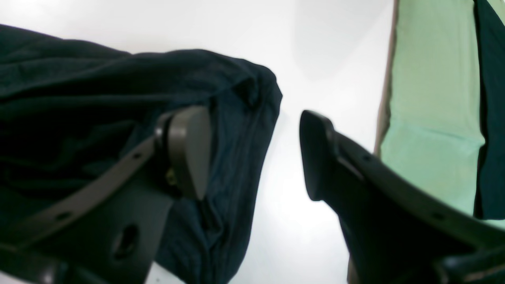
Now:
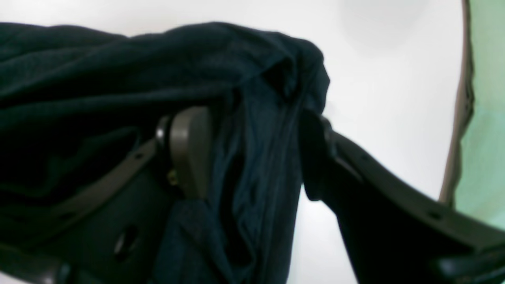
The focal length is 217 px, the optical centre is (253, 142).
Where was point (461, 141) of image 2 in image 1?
[381, 146]
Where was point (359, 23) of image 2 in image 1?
[306, 54]
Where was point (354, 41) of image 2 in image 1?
[302, 67]
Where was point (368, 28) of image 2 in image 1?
[313, 58]
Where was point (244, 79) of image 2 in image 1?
[217, 90]
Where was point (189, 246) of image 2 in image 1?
[168, 215]
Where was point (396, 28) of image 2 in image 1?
[334, 60]
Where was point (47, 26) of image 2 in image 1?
[64, 38]
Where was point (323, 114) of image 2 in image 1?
[278, 121]
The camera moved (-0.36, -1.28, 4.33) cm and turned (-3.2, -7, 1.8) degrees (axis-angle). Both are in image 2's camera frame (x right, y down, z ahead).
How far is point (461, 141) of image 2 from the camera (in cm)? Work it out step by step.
Match in image 1: (381, 146)
Lens distortion: small
Without the rotation = (381, 146) rotated by (3.2, 7, -1.8) degrees = (420, 129)
Shift in x = 420 − 461 = -41 px
Pixels from centre = 420 − 253 = 167 px
Depth = (focal length × move right − pixels from centre × move ahead) / shift = (217 × (-0.36) − 167 × 4.33) / (-41) = (-78.12 − 723.11) / (-41) = -801.23 / (-41) = 19.5 cm
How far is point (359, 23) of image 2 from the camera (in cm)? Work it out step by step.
Match in image 1: (306, 54)
Lens distortion: small
Without the rotation = (306, 54) rotated by (3.2, 7, -1.8) degrees = (334, 34)
Shift in x = 334 − 359 = -25 px
Pixels from centre = 334 − 253 = 81 px
Depth = (focal length × move right − pixels from centre × move ahead) / shift = (217 × (-0.36) − 81 × 4.33) / (-25) = (-78.12 − 350.73) / (-25) = -428.85 / (-25) = 17.2 cm
